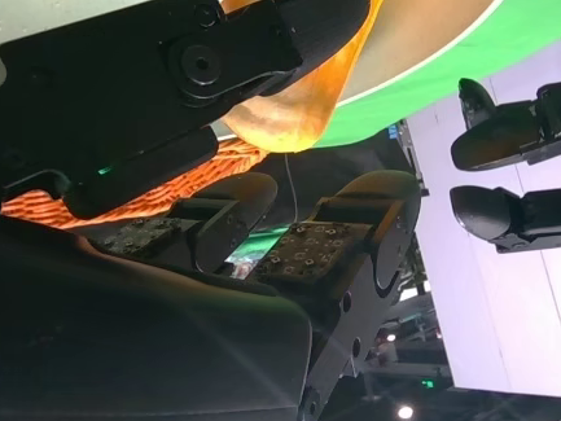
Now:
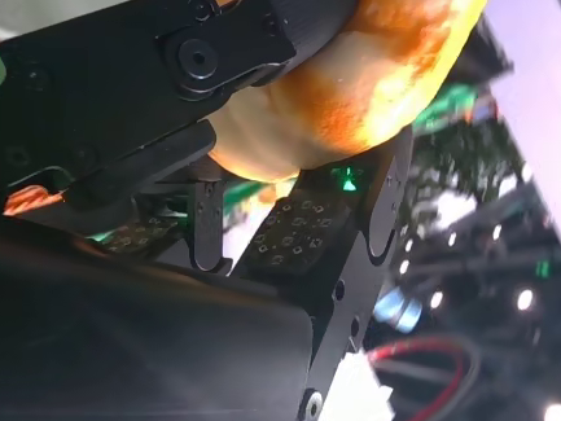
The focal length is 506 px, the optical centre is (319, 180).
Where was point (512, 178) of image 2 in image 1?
[414, 288]
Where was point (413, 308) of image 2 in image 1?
hidden
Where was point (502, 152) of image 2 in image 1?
[408, 260]
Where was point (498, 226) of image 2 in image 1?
[393, 332]
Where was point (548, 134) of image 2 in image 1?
[451, 254]
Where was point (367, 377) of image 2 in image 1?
out of view
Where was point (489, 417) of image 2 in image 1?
out of view
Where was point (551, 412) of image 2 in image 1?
out of view
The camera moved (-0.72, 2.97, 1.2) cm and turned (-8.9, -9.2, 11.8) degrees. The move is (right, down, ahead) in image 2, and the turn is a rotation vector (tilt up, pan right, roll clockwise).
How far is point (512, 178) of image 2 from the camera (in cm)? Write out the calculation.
Same point in image 1: (414, 288)
Lens distortion: small
Corrected for the turn = (414, 288) rotated by (8.9, 9.2, -11.8) degrees = (511, 181)
Parallax in y = 181 - 178 = 3 px, too small to triangulate
Estimated depth ≈ 494.8 cm
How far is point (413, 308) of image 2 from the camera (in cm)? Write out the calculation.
Same point in image 1: hidden, so can't triangulate
Estimated depth ≈ 126.3 cm
